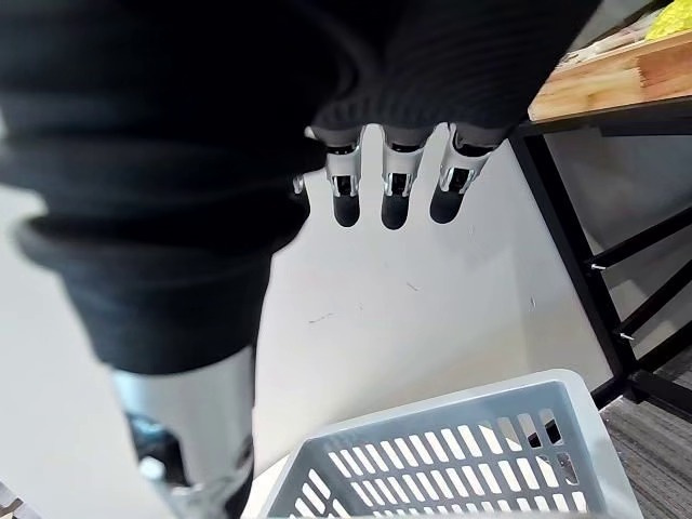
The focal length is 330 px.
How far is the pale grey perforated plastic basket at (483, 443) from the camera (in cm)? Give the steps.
Real span: about 28.7 cm
Opposite edges: (303, 443), (611, 444)
Span in the image = sqrt((611 - 303)^2 + (444 - 443)^2) = 308 px
Distance = focal length * real span / span in the image = 330 * 28.7 / 308 = 30.8 cm
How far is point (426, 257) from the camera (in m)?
0.553
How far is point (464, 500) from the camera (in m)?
0.333
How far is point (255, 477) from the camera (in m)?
0.558
